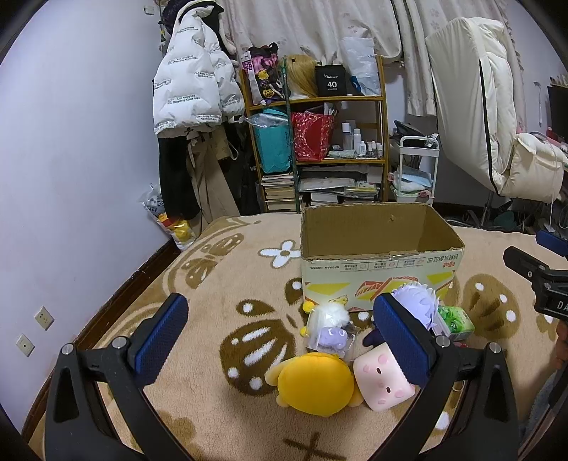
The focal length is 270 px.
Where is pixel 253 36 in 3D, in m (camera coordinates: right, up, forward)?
(-0.196, 1.200, 1.196)

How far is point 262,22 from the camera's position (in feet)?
3.734

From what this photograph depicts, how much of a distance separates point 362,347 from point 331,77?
4.036 feet

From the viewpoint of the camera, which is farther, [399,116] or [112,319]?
[399,116]

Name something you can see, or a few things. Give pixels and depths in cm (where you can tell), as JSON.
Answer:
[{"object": "bagged purple toy", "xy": [332, 333], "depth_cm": 27.4}, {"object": "open cardboard box", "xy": [381, 248]}, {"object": "white-haired doll", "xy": [418, 305], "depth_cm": 25.7}, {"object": "patterned beige rug", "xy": [219, 283]}, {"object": "pink cube plush", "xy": [381, 381], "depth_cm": 21.6}, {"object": "yellow plush", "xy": [316, 383]}]

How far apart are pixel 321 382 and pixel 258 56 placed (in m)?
1.342

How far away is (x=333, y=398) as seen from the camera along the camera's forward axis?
0.221 m

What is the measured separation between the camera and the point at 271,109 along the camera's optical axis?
118.5cm

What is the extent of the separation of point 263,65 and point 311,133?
428mm

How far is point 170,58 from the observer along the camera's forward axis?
835mm

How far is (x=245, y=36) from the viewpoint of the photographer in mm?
1180

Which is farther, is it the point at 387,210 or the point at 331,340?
the point at 387,210

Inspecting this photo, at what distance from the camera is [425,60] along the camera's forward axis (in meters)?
1.020

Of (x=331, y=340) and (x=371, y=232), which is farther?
(x=371, y=232)

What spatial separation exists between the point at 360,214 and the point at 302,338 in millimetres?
212

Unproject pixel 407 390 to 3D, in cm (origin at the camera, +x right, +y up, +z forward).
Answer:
(11.6, -14.7, 20.3)

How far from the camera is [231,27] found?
1.147 metres

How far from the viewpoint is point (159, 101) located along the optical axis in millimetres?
850
